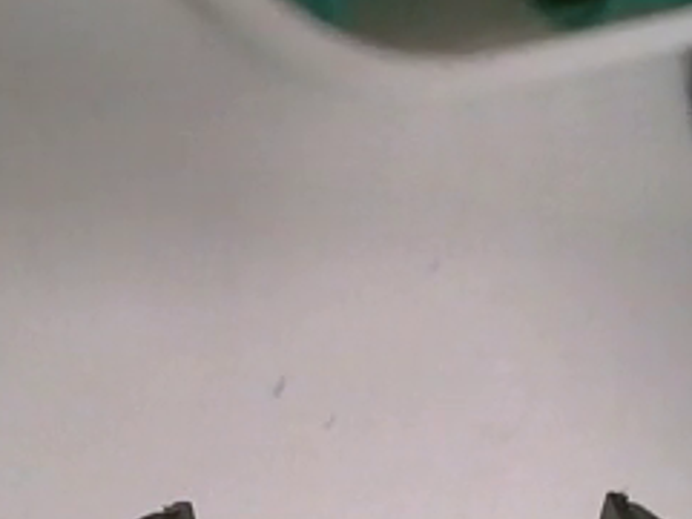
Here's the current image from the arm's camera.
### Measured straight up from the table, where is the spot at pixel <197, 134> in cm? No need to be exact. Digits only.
0

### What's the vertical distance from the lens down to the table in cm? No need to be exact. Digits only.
25

